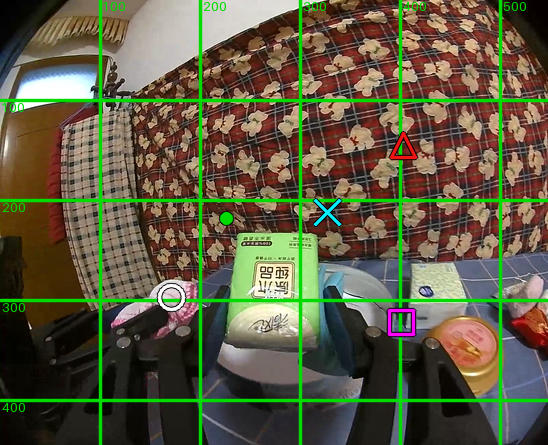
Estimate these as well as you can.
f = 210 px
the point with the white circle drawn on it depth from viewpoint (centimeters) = 17.2
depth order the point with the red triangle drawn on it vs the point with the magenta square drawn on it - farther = point with the red triangle drawn on it
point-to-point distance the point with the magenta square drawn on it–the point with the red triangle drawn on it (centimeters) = 34.5
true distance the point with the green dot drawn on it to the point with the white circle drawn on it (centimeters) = 49.8
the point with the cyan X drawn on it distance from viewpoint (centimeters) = 48.7
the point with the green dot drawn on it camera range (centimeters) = 65.3
